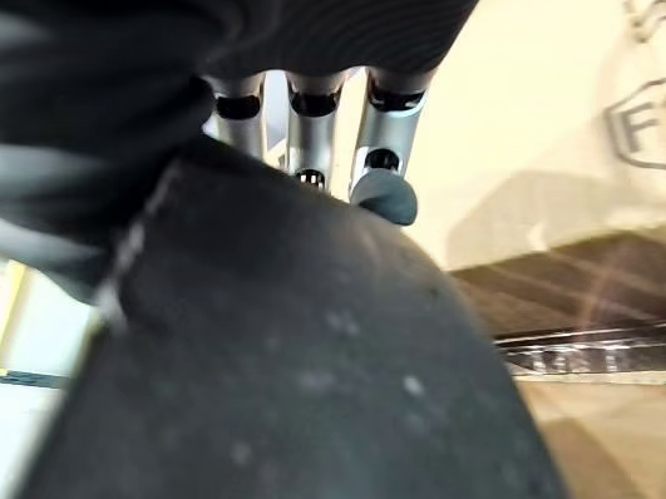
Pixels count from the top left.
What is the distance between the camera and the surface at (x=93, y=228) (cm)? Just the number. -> 6
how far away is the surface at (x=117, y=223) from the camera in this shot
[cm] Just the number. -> 6
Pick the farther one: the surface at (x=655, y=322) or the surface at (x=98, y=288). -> surface at (x=655, y=322)
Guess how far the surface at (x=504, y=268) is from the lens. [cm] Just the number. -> 14
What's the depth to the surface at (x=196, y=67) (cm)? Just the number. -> 6
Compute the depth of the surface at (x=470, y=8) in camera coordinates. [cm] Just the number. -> 8
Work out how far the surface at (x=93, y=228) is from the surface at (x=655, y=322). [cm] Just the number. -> 18
